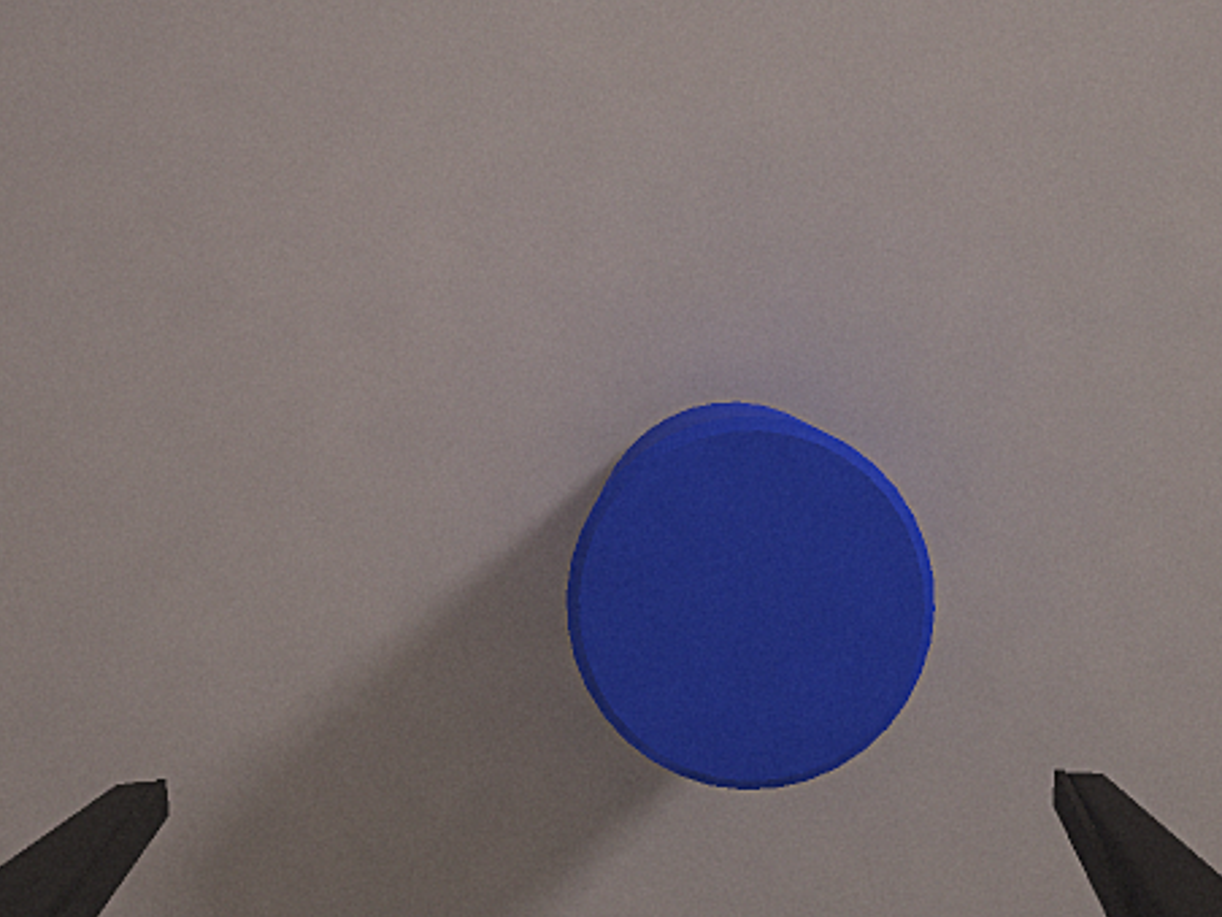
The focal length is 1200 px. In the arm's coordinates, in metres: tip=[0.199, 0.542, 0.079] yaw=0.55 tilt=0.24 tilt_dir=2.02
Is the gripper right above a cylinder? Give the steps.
Cylinder: pixel (750, 599)
Going straight down, the gripper lands at: (627, 670)
Offset right in the image ≈ 0.015 m
Offset up in the image ≈ 0.019 m
Image right, in the arm's axes = (cos(yaw), sin(yaw)) = (cos(0.55), sin(0.55)) = (0.853, 0.523)
Image up, in the arm's axes = (-sin(yaw), cos(yaw)) = (-0.523, 0.853)
Move = offset right × image right + offset up × image up = 0.015 × (0.853, 0.523) + 0.019 × (-0.523, 0.853) = (0.003, 0.024) m
Goal = tip + move = (0.199, 0.542) + (0.003, 0.024) = (0.202, 0.566) m
Length of the move = √(0.003² + 0.024²) = 0.024 m
Lined up (within 0.02 m)? 0.024 ≥ 0.02, so no
